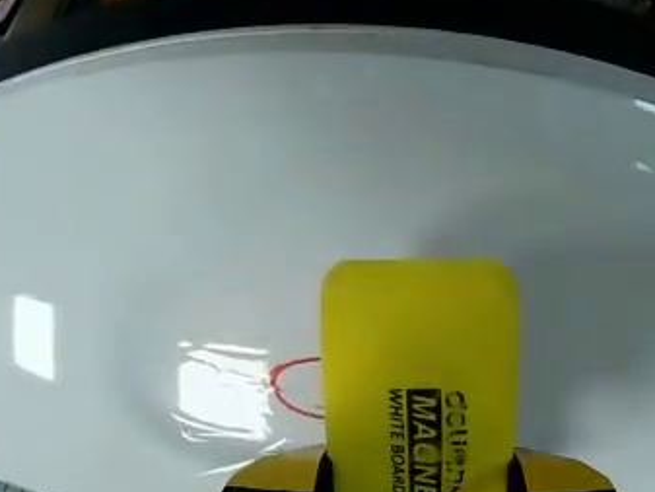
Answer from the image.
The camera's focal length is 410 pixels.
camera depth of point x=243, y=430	0.171 m
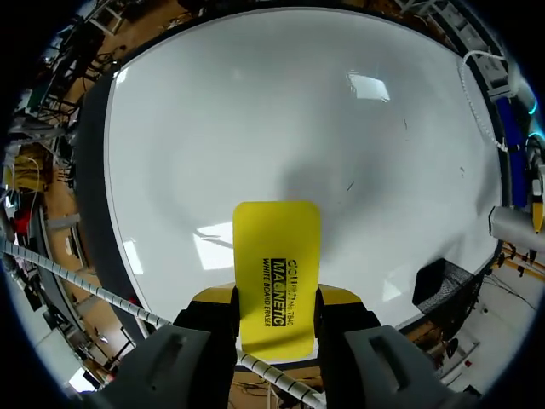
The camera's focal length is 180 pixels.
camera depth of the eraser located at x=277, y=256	0.089 m
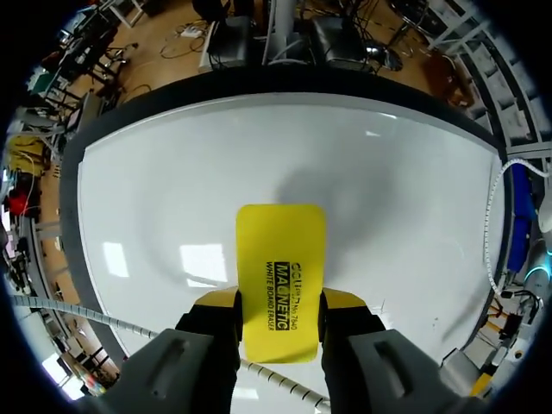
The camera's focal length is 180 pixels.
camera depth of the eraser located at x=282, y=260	0.089 m
